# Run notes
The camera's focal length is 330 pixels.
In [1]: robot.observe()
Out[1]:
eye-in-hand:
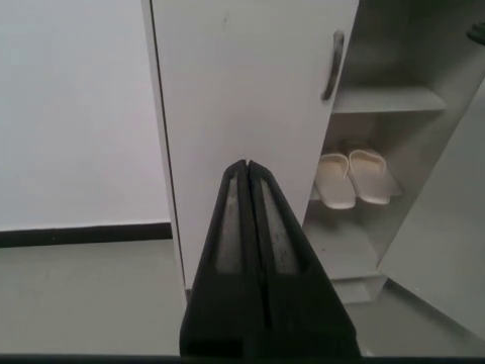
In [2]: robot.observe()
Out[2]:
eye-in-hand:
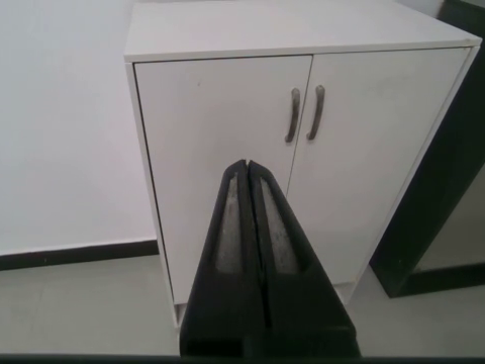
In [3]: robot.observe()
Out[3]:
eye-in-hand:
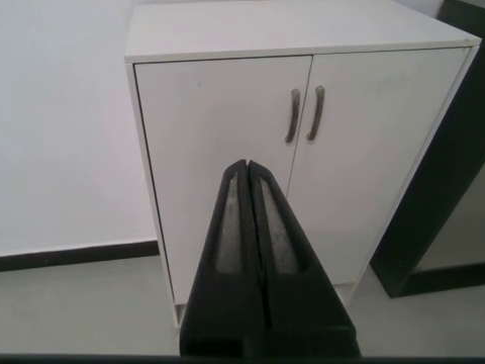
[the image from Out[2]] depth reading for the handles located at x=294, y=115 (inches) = 21
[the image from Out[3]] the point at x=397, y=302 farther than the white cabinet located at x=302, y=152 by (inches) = 20
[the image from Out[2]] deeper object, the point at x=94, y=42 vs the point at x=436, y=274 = point at x=436, y=274
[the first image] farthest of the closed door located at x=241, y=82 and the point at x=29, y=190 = point at x=29, y=190
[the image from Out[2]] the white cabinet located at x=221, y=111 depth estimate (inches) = 20
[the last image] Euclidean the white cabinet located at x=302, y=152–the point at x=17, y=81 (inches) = 25
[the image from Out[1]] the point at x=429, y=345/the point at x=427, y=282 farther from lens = point at x=429, y=345
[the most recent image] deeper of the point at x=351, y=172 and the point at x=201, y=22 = point at x=351, y=172
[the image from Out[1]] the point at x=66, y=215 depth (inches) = 38
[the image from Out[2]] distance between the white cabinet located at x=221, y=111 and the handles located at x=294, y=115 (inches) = 5
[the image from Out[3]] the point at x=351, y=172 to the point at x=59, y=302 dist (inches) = 37
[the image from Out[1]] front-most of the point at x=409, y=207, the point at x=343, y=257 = point at x=409, y=207
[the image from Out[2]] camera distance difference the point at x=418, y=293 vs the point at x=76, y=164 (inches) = 11
